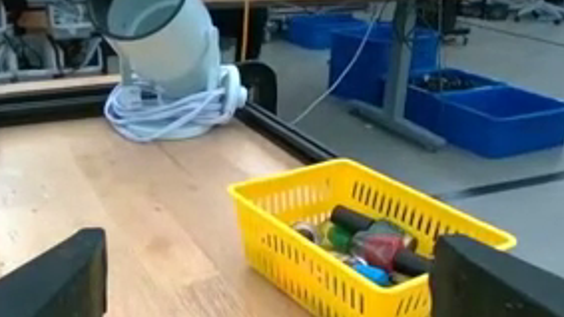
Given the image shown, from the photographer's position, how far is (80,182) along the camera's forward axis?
0.564 meters

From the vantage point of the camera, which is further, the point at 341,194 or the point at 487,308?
the point at 341,194

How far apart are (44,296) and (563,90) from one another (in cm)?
426.5

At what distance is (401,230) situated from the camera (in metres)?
0.457

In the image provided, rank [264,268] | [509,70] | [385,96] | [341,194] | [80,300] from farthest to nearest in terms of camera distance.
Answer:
[509,70] > [385,96] > [341,194] > [264,268] > [80,300]

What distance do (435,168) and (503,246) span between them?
96.54 inches

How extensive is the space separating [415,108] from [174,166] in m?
2.702

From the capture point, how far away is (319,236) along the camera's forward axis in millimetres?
466

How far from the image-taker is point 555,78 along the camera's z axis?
4.221m

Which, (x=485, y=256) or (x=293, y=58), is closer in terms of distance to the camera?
(x=485, y=256)

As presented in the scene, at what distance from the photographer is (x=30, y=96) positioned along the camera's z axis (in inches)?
29.13

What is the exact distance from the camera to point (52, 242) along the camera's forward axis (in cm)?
46.3

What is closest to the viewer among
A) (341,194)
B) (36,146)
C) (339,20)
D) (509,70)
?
(341,194)

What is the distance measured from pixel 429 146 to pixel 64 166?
2553 millimetres

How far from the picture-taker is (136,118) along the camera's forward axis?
2.212 feet

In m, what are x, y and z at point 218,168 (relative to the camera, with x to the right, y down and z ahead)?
(-0.062, 0.009, 0.613)

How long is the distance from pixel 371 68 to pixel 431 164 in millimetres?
730

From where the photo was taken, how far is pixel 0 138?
654mm

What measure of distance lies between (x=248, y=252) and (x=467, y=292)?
1.166 ft

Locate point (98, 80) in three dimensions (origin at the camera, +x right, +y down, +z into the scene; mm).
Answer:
(-238, -101, 813)

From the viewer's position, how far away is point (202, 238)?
48.6 cm

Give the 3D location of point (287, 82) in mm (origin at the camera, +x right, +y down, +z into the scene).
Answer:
(21, -422, 3622)

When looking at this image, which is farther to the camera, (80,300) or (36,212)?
(36,212)
